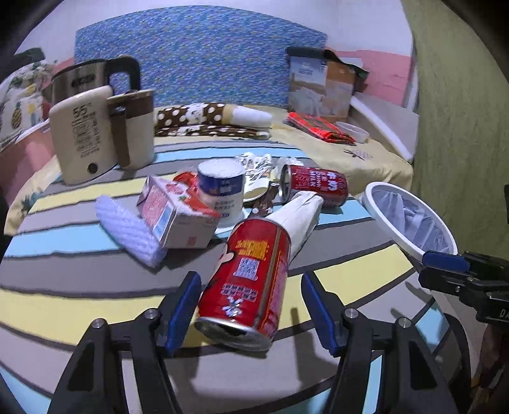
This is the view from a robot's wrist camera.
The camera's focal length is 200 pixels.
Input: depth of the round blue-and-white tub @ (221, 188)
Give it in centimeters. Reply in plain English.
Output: The round blue-and-white tub @ (221, 188) sits 17.7 cm from the camera.
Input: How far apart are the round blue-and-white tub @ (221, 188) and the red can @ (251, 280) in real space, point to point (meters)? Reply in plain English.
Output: The round blue-and-white tub @ (221, 188) and the red can @ (251, 280) are 0.099 m apart.
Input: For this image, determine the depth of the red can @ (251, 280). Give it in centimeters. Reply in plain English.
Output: The red can @ (251, 280) is at a depth of 10.7 cm.
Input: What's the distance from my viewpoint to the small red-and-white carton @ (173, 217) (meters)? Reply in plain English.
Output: Relative to the camera, the small red-and-white carton @ (173, 217) sits at a depth of 0.134 m.
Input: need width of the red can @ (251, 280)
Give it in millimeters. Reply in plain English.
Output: The real width of the red can @ (251, 280) is roughly 44 mm.
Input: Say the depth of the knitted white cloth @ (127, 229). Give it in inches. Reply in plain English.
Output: The distance between the lens and the knitted white cloth @ (127, 229) is 5.9 in.
